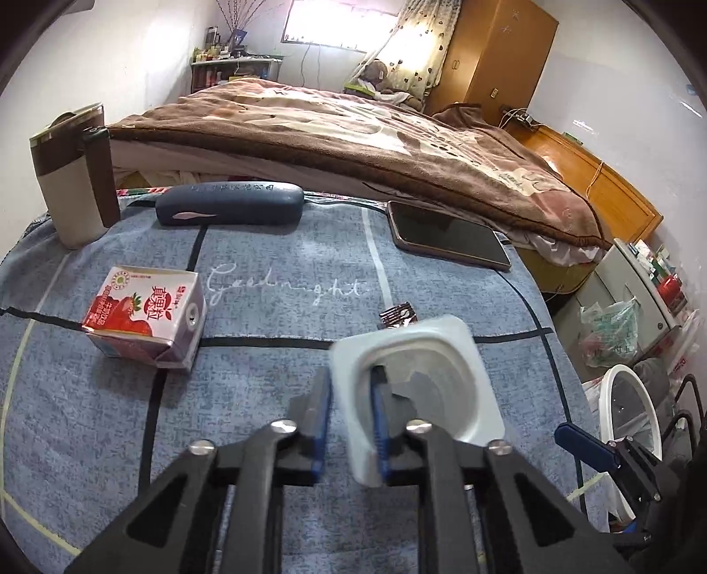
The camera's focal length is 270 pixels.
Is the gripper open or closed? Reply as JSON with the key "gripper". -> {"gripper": "open"}
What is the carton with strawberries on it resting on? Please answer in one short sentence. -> It is resting on the blue cloth with dark and pale lines.
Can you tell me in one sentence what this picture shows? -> A gripper reaches toward a white plastic container on a blue cloth that also holds a carton, a tumbler, a dark case and a phone, with a bed in the room behind.
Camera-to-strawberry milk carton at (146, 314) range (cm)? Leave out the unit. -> 11.7
